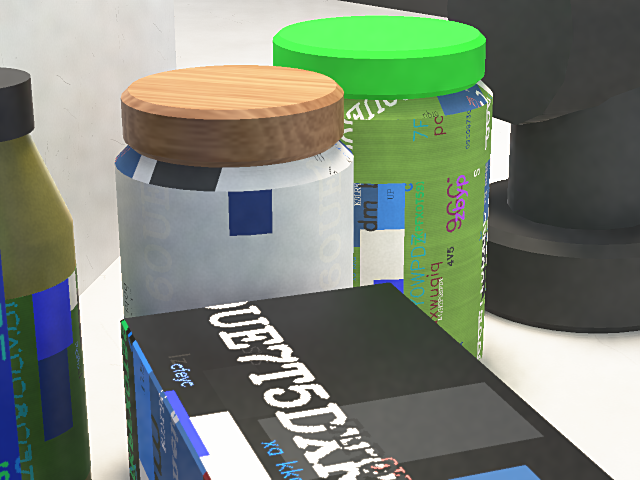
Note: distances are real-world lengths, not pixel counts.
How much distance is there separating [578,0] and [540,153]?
0.068m

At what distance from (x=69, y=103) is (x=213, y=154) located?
186 millimetres

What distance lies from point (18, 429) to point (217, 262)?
0.215 feet

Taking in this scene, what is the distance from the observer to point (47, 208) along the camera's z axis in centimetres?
31.7

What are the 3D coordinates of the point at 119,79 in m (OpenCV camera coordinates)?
(-0.086, -0.069, 0.544)

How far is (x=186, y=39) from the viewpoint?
3.450ft

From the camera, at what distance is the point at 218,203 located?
1.058ft

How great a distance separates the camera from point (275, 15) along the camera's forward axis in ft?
3.819

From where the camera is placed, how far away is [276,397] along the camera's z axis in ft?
0.856

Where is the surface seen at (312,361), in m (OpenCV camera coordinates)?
(-0.002, 0.026, 0.278)

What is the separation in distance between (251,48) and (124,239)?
68.5cm

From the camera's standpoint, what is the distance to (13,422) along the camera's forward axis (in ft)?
0.701

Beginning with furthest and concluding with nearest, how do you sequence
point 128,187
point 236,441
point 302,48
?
point 302,48
point 128,187
point 236,441

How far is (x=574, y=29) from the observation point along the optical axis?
0.430 metres

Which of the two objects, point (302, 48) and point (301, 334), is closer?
point (301, 334)

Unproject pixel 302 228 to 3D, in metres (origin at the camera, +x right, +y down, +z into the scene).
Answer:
(-0.005, -0.003, 0.331)

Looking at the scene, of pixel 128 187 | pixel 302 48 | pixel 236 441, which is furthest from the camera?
pixel 302 48

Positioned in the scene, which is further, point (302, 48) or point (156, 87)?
point (302, 48)

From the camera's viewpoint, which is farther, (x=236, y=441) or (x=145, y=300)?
(x=145, y=300)

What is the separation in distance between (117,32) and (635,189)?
22.4cm

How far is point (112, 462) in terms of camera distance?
384 millimetres

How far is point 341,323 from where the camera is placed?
29.7cm

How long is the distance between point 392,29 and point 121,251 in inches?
4.94
